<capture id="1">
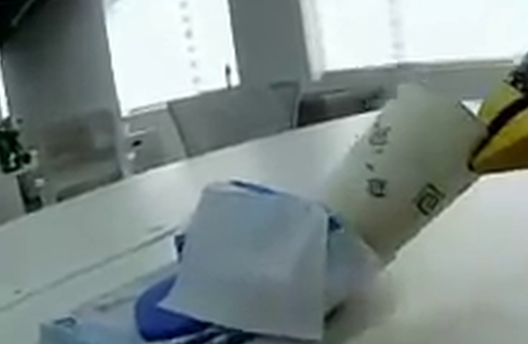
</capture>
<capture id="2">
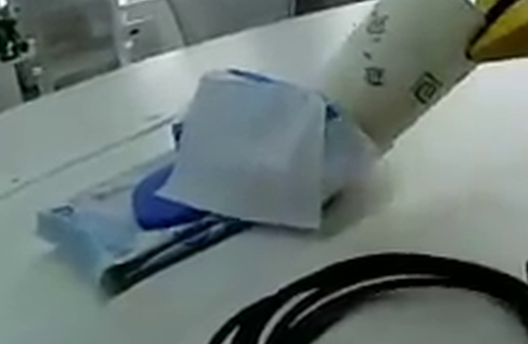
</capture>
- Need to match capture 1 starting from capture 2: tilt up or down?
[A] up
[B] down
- A
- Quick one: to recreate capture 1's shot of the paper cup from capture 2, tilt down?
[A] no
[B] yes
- A
